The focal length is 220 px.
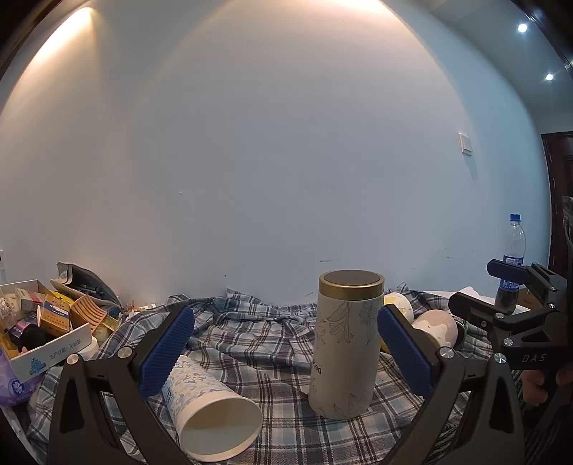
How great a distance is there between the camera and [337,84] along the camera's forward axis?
1.717 feet

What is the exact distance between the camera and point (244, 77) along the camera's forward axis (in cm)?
47.2

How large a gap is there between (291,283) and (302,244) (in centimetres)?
10.4

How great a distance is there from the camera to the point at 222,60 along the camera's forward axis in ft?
1.480

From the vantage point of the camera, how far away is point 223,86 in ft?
1.526

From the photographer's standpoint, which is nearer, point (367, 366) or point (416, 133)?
point (367, 366)

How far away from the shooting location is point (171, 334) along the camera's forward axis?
0.085m

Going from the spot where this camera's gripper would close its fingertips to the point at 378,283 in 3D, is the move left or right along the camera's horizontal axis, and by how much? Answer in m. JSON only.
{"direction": "right", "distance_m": 0.086}

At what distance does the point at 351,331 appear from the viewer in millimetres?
183

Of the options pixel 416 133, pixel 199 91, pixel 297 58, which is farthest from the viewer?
pixel 416 133

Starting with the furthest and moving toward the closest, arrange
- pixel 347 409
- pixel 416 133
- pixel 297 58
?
pixel 416 133
pixel 297 58
pixel 347 409

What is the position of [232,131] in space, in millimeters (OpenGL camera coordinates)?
(-132, 272, -489)

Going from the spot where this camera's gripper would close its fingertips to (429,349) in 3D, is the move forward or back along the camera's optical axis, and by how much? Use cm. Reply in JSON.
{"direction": "back", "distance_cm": 6.3}

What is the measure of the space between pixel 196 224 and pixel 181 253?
0.270ft

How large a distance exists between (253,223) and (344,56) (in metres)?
0.627

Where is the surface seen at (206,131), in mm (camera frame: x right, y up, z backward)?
(-198, 275, -475)

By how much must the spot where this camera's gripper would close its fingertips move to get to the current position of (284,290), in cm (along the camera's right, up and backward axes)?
(-0.4, -9.2, -42.9)

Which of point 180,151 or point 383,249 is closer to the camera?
point 180,151

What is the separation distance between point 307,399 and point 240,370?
4.18 inches

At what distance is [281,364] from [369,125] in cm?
64.5

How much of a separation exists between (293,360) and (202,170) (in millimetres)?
453

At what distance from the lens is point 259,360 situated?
1.018ft

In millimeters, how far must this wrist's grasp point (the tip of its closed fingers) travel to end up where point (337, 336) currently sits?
92

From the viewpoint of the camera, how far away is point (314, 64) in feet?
1.649

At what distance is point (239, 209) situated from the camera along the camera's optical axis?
1.693 ft

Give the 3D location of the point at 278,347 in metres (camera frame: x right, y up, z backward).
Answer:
(-0.013, -0.193, -0.365)

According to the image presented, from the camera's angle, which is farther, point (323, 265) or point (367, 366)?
point (323, 265)
